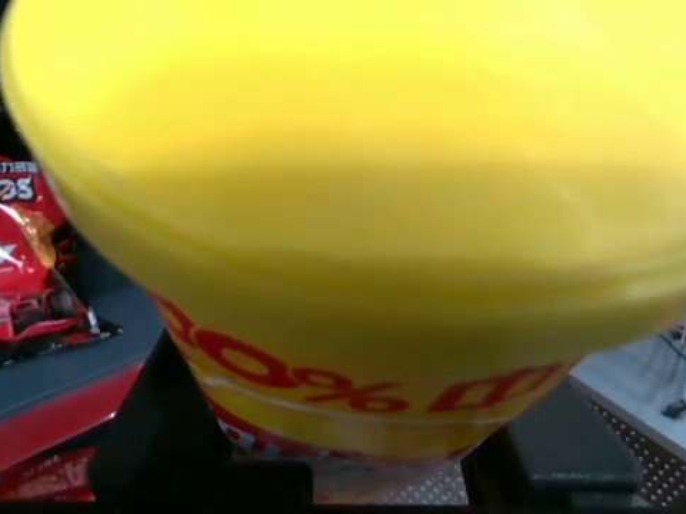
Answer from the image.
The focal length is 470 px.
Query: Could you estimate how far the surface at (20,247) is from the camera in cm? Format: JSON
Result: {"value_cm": 38.5}
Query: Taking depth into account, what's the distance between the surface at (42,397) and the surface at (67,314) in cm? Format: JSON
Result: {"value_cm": 7.6}
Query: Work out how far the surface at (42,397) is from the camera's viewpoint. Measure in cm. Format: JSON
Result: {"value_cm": 40.0}
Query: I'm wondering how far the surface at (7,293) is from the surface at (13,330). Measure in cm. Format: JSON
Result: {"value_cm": 3.5}
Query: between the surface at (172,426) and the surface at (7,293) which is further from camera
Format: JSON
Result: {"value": "surface at (7,293)"}
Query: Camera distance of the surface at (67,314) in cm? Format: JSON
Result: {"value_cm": 41.7}
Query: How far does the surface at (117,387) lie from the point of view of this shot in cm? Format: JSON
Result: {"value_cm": 43.8}
